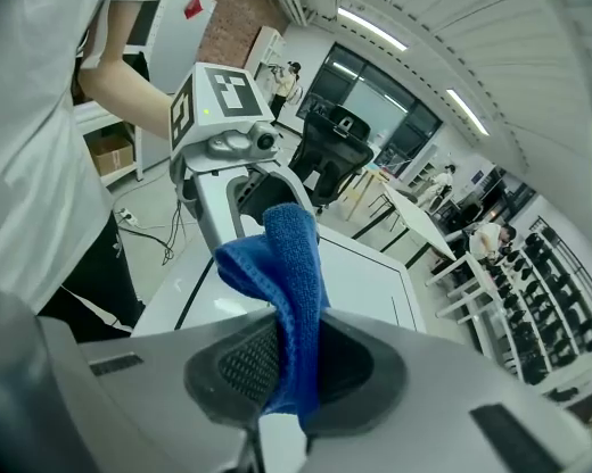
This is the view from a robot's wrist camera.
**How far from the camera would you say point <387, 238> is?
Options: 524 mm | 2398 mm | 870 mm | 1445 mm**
2398 mm

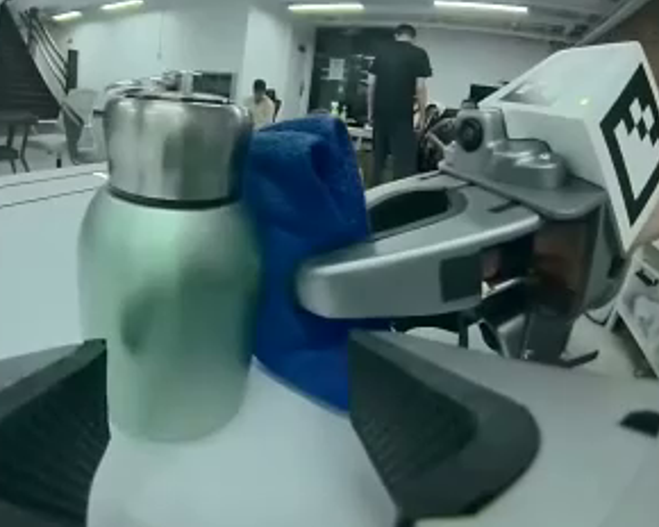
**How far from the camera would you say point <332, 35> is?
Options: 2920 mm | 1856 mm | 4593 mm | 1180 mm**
4593 mm

